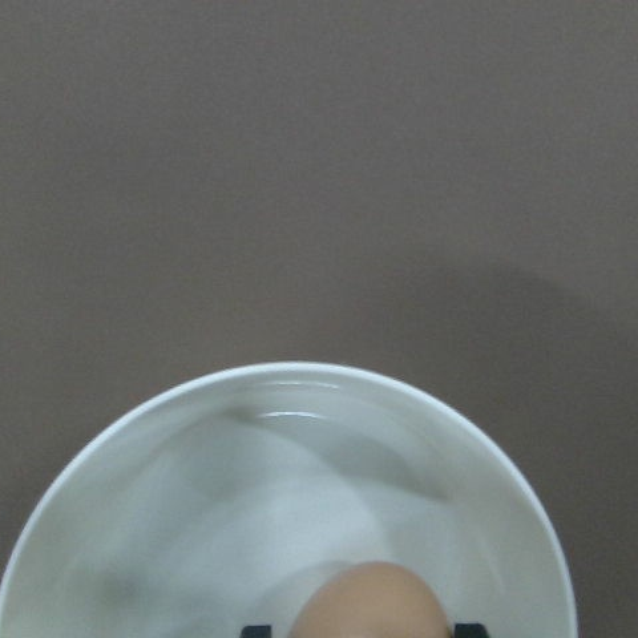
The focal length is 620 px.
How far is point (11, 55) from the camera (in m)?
0.170
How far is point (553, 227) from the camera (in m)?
0.184
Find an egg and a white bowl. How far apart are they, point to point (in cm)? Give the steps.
Egg: pixel (376, 598), depth ≈ 15.6 cm
White bowl: pixel (258, 479), depth ≈ 17.4 cm
Gap across the image ≈ 4.1 cm
Depth gap = 17.4 - 15.6 = 1.8 cm
Total distance = sqrt(gap across the image^2 + depth gap^2) = sqrt(4.1^2 + 1.8^2) = 4.5 cm
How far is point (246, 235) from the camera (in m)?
0.176
